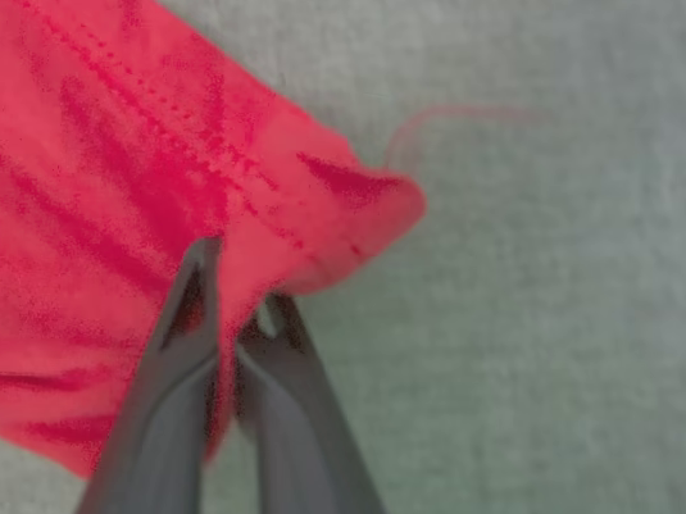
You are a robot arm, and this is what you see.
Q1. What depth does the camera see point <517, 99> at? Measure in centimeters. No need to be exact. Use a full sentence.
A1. The estimated depth of point <517, 99> from the camera is 11 cm.

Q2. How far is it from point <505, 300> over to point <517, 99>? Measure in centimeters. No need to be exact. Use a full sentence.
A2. Between point <505, 300> and point <517, 99>, the distance is 3 cm.

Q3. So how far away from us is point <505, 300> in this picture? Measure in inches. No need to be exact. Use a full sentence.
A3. The estimated depth of point <505, 300> from the camera is 4 in.

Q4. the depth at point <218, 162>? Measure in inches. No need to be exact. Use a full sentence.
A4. Measured from the camera, point <218, 162> is 4 in away.

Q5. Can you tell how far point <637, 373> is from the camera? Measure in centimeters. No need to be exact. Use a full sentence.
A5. Along the camera's viewing axis, point <637, 373> is 12 cm out.

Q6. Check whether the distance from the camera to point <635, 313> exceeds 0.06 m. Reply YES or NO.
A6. YES

